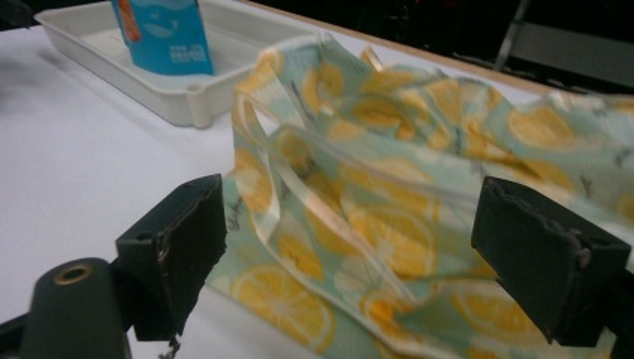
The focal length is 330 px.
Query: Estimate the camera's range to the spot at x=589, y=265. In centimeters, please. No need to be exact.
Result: 6 cm.
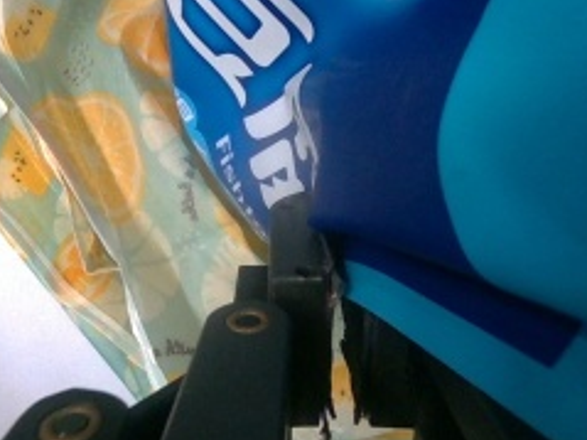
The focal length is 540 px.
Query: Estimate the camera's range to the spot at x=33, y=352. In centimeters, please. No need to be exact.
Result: 25 cm.
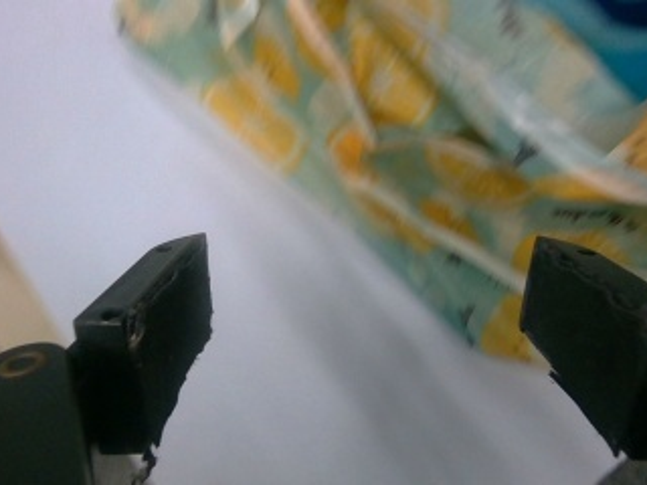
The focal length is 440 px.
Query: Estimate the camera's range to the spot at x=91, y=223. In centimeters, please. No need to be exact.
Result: 21 cm.
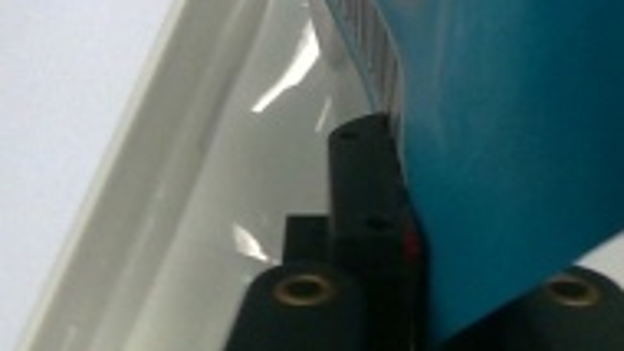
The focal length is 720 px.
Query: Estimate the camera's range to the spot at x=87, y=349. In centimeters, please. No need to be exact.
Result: 26 cm.
